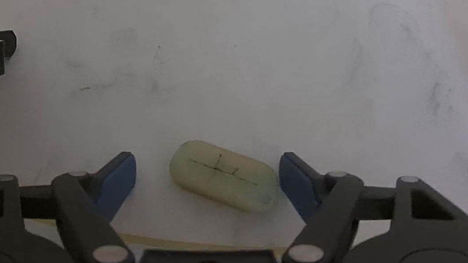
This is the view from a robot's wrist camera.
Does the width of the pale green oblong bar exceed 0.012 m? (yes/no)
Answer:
yes
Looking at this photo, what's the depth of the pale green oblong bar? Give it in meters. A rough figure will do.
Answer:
0.15 m
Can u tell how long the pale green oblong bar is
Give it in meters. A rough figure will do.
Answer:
0.05 m
